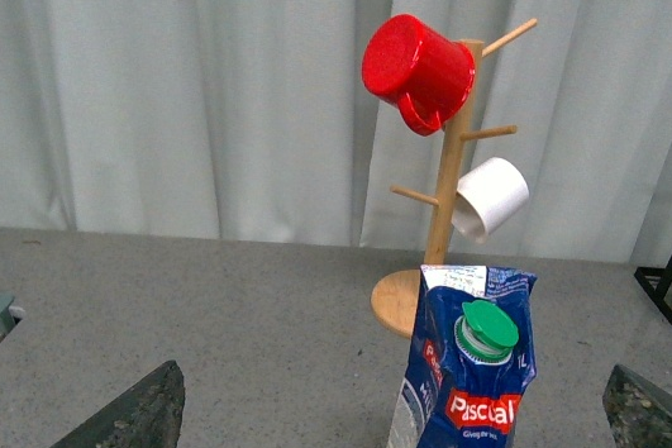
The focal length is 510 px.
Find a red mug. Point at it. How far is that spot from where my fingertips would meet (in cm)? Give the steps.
Where the fingertips would meet: at (394, 381), depth ≈ 10.2 cm
Red mug: at (418, 70), depth ≈ 38.8 cm
Forward = object depth − fingertip depth = 38.8 − 10.2 = 28.6 cm
Right of the fingertips ≈ 4.7 cm
Down from the fingertips ≈ -18.7 cm
Total distance = √(forward² + right² + down²) = √(28.6² + 4.7² + (-18.7)²) = 34.5 cm
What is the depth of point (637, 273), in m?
0.69
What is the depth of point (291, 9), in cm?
55.2
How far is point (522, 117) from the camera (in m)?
0.60
